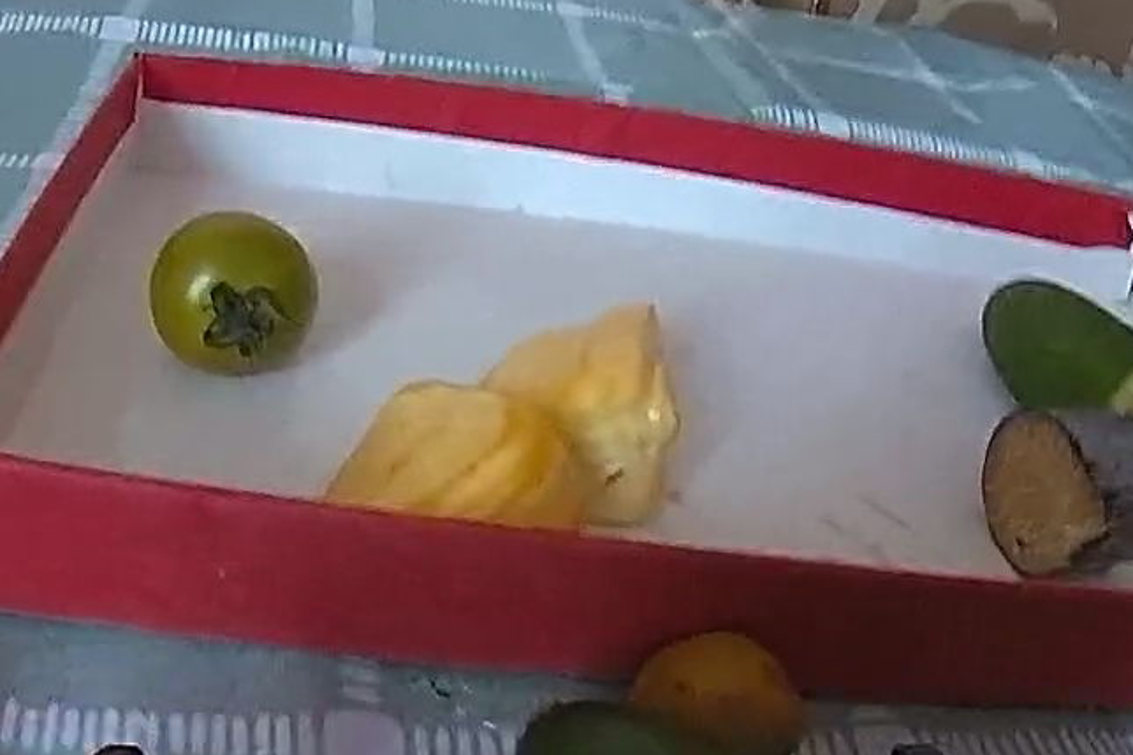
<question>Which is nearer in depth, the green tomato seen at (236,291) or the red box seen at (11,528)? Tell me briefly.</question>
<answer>The red box is nearer.</answer>
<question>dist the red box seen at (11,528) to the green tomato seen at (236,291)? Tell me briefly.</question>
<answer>Roughly 3 inches.</answer>
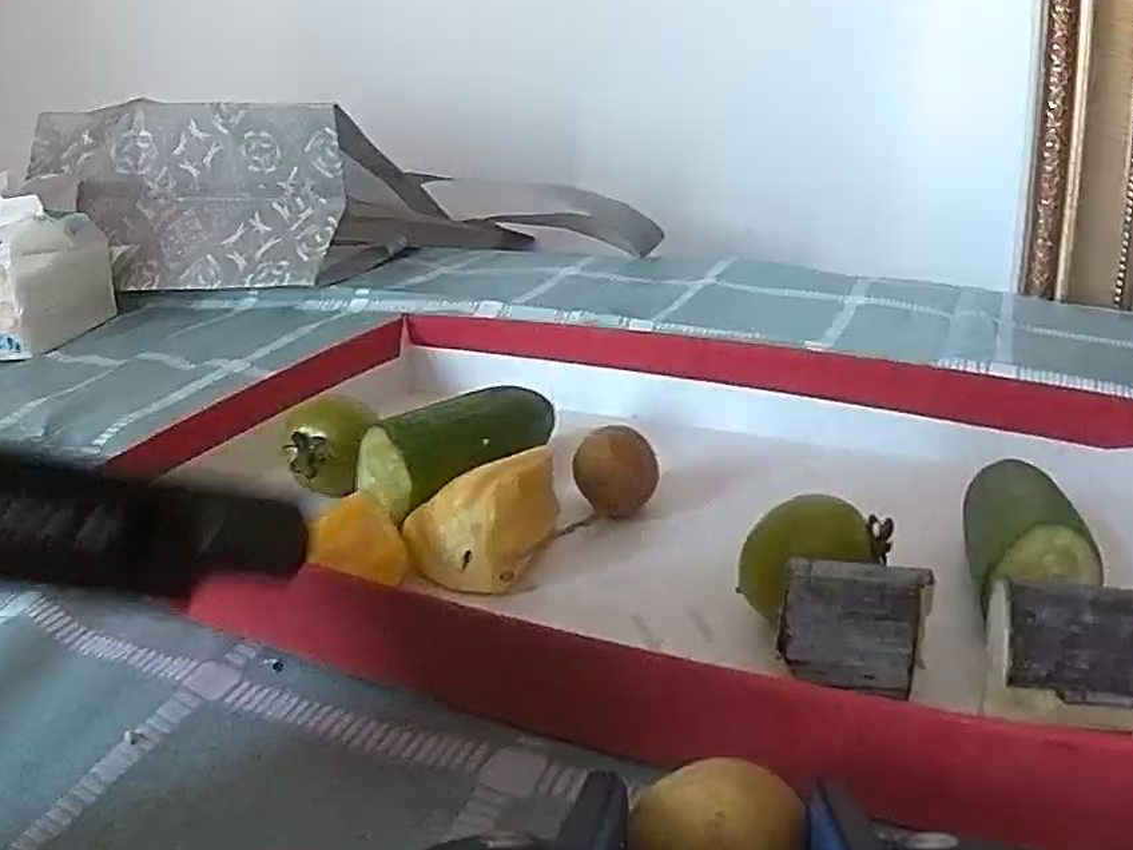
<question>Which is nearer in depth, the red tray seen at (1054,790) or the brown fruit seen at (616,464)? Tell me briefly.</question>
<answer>The red tray is nearer.</answer>
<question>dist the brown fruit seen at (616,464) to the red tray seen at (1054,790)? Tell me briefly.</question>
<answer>Roughly 7 inches.</answer>
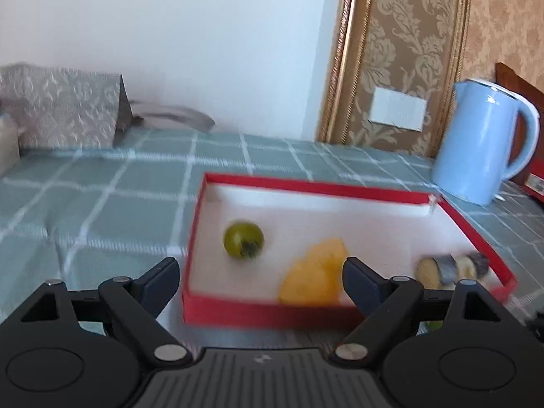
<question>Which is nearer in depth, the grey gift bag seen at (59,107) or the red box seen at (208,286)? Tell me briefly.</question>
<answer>The red box is nearer.</answer>
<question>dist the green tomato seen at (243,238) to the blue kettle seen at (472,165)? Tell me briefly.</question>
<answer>Roughly 19 inches.</answer>
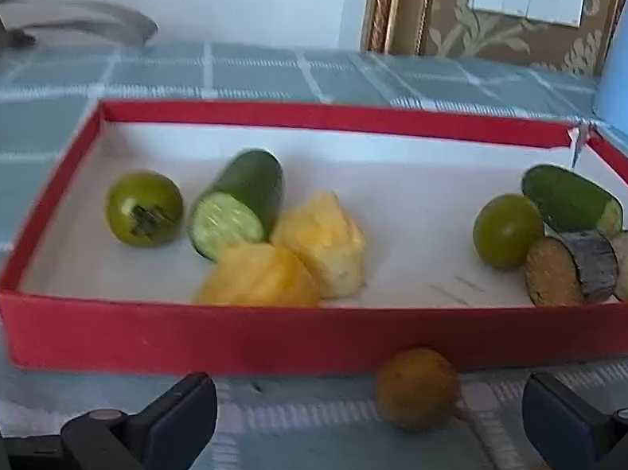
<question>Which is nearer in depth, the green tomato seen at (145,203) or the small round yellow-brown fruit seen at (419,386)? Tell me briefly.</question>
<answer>The small round yellow-brown fruit is nearer.</answer>
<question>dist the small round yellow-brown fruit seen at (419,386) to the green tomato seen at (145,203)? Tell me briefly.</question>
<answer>Roughly 5 inches.</answer>
